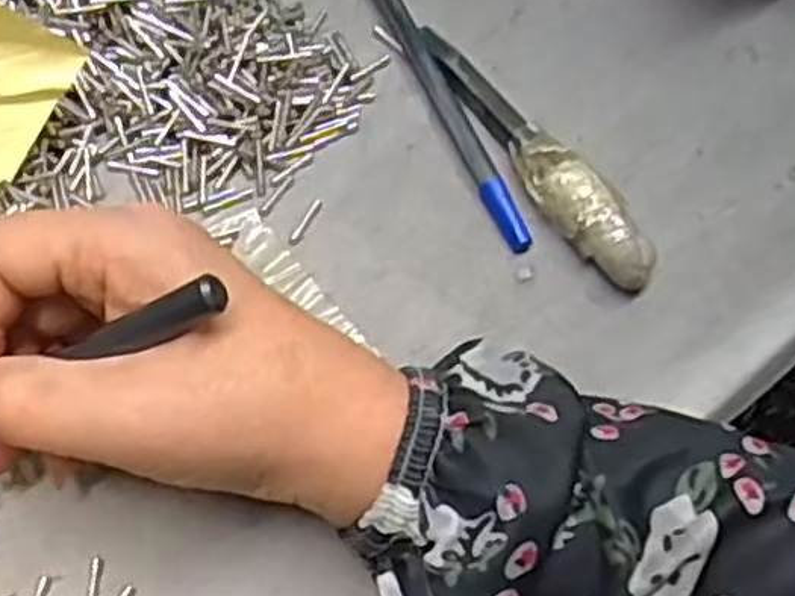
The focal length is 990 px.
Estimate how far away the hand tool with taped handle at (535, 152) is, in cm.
32.1
